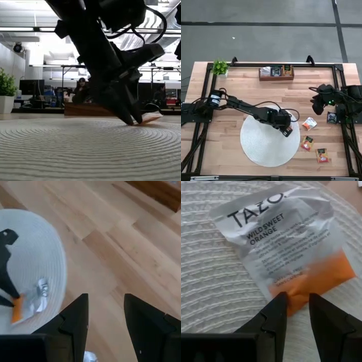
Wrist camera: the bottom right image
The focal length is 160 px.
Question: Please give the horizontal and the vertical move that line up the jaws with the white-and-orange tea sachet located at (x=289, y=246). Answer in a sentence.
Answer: The gripper is lined up with the white-and-orange tea sachet located at (x=289, y=246) once it moves 8 mm left and 37 mm up.

